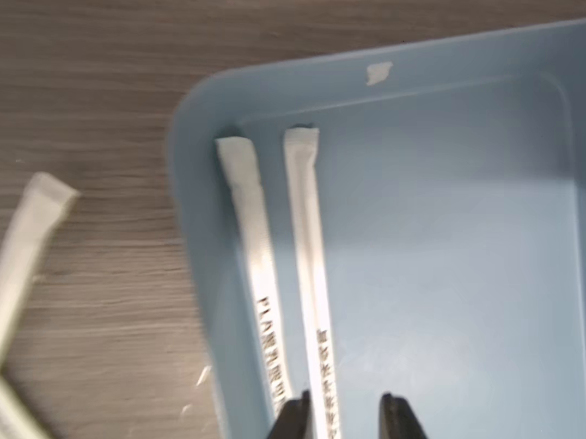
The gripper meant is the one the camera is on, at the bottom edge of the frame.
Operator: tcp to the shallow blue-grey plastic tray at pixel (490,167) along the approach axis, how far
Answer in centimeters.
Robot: 10.0 cm.
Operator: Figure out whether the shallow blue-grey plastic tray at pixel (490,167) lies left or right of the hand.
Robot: Right.
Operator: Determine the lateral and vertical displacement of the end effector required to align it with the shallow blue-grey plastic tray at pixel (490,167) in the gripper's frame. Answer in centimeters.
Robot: Right 7.2 cm; up 3.1 cm.
